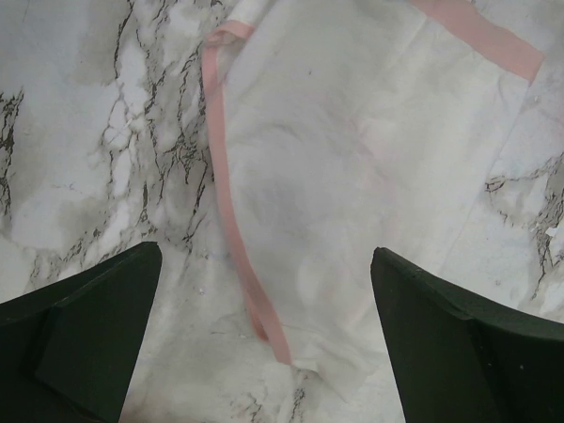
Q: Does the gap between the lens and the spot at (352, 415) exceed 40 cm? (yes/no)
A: No.
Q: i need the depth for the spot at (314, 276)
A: Roughly 21.3 cm.
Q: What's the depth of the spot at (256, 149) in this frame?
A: Roughly 19.8 cm.
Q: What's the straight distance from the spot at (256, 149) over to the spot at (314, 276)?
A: Roughly 7.9 cm.
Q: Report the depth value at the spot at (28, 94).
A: Roughly 17.9 cm.
